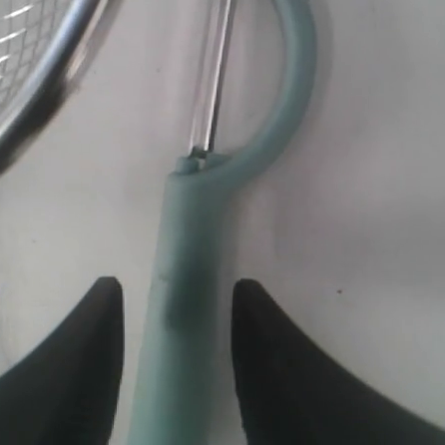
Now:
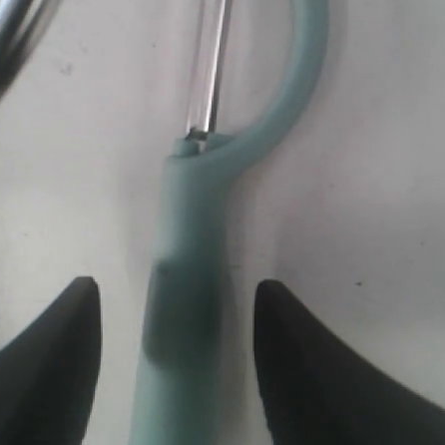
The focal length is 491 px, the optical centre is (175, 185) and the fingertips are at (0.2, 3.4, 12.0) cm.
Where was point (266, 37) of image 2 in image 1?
[261, 66]
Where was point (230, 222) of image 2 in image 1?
[227, 233]
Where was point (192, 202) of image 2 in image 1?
[193, 215]
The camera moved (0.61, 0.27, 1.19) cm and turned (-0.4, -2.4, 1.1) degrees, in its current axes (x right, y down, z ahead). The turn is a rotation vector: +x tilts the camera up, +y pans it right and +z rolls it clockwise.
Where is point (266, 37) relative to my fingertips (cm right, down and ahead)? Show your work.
Same point in image 1: (261, 66)
Lens distortion: small
With the camera's turn undone = (261, 66) rotated by (0.4, 2.4, -1.1) degrees = (280, 60)
Shift in y = 60 - 37 = 23 px
Pixels from centre = 60 - 185 = -125 px
Depth = (focal length * move down - pixels from centre * move ahead) / shift = (491 * 0.27 - (-125) * 1.19) / 23 = (132.57 - (-148.75)) / 23 = 281.32 / 23 = 12.2 cm
Right of the camera = (x - centre x) * depth / focal length = (266 - 175) * 12.2 / 491 = 2.3 cm
Down from the camera = (y - centre y) * depth / focal length = (37 - 185) * 12.2 / 491 = -3.7 cm
Offset = (right, down, depth) - fingertips = (2.3, -3.7, 12.2) - (0.2, 3.4, 12.0) = (2.1, -7.1, 0.2) cm
Would closing now pinch that exact spot? no
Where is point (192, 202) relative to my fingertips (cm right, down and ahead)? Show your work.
Same point in image 1: (193, 215)
Lens distortion: small
With the camera's turn undone = (193, 215) rotated by (0.4, 2.4, -1.1) degrees = (214, 211)
Shift in x = 214 - 192 = 22 px
Pixels from centre = 214 - 175 = 39 px
Depth = (focal length * move right - pixels from centre * move ahead) / shift = (491 * 0.61 - 39 * 1.19) / 22 = (299.51 - 46.41) / 22 = 253.1 / 22 = 11.5 cm
Right of the camera = (x - centre x) * depth / focal length = (192 - 175) * 11.5 / 491 = 0.4 cm
Down from the camera = (y - centre y) * depth / focal length = (202 - 185) * 11.5 / 491 = 0.4 cm
Offset = (right, down, depth) - fingertips = (0.4, 0.4, 11.5) - (0.2, 3.4, 12.0) = (0.2, -3.0, -0.5) cm
Would closing now pinch that exact spot? no
